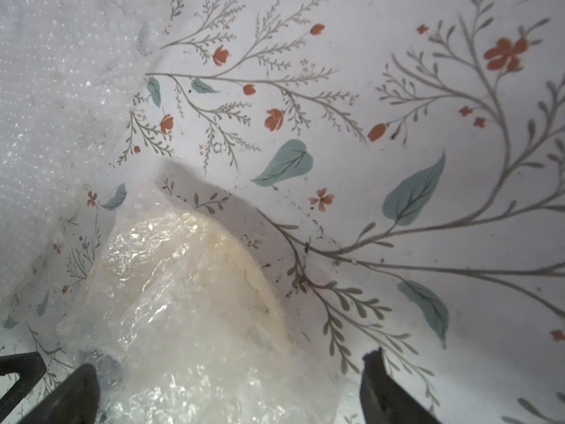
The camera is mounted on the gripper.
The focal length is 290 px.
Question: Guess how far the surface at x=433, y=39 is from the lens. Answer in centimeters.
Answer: Looks like 14.3 centimeters.

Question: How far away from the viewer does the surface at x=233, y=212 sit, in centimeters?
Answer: 16.8 centimeters from the camera.

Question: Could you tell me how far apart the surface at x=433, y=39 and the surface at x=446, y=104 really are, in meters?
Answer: Best guess: 0.028 meters.

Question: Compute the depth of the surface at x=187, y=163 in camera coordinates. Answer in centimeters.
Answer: It's roughly 18.1 centimeters from the lens.

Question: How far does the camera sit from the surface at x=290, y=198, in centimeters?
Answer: Around 15.8 centimeters.

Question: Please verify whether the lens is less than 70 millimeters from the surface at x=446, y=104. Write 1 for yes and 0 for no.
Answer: 0

